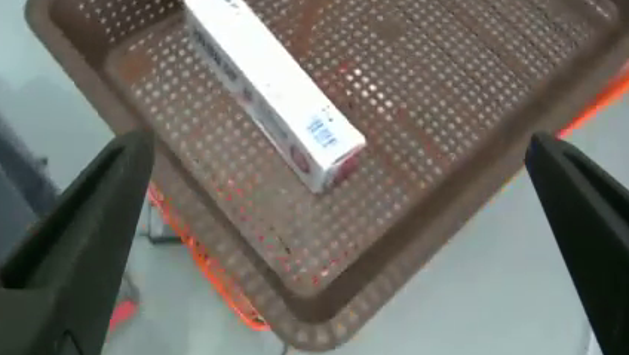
1. Pick the farther one: pixel 445,64 or pixel 505,162. Answer in a sentence.
Of pixel 445,64 and pixel 505,162, the one with the larger depth is pixel 445,64.
2. How far off is the white toothpaste box @ 272,85 from pixel 224,336 in inches? Answer in a sentence.
Pixel 224,336 and the white toothpaste box @ 272,85 sit about 34.0 in from each other.
3. What's the camera depth reading for the white toothpaste box @ 272,85 in inches? Answer in a sentence.
The range from the camera to the white toothpaste box @ 272,85 is 15.8 in.
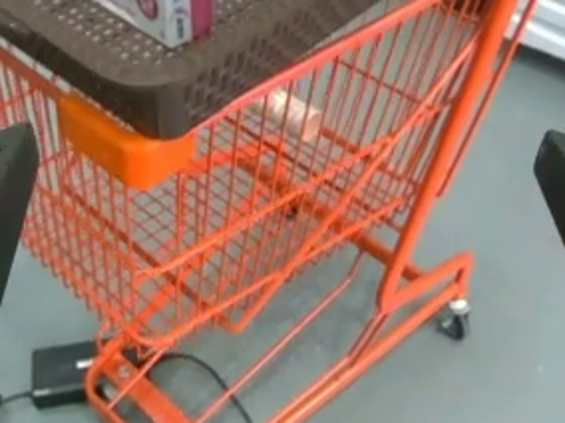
4. Pick the farther one: the basket @ 269,68 or pixel 508,223. Answer in a sentence.
Of the basket @ 269,68 and pixel 508,223, the one with the larger depth is pixel 508,223.
5. How far off is the basket @ 269,68 from pixel 369,277 in inches? Answer in a sentence.
Pixel 369,277 and the basket @ 269,68 sit about 36.8 in from each other.
6. What's the camera depth reading for pixel 207,82 in inches? Answer in a sentence.
The range from the camera to pixel 207,82 is 13.6 in.
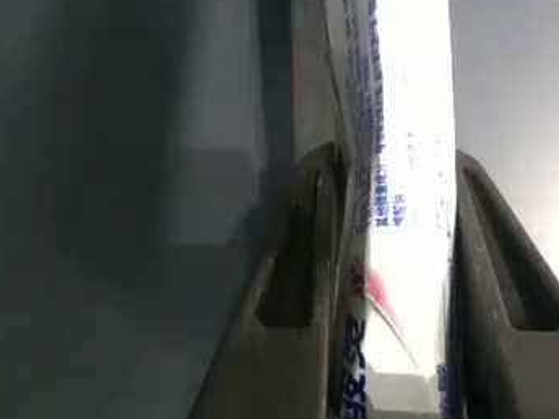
7. How far off is pixel 231,75 from pixel 127,267 in inches? Answer in a sentence.
Pixel 127,267 and pixel 231,75 sit about 2.8 in from each other.
8. What's the camera depth reading for pixel 127,267 in inches? Answer in a sentence.
The range from the camera to pixel 127,267 is 7.0 in.
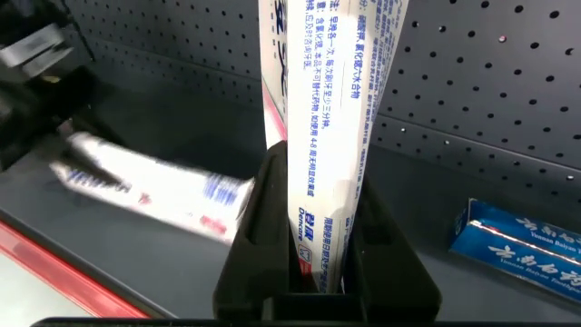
9. How far off is the blue box @ 521,241 from pixel 494,154 in inches? Answer in a sentence.
Pixel 494,154 and the blue box @ 521,241 sit about 4.7 in from each other.
10. What's the camera depth reading for the blue box @ 521,241 in inches? Answer in a sentence.
The range from the camera to the blue box @ 521,241 is 10.7 in.
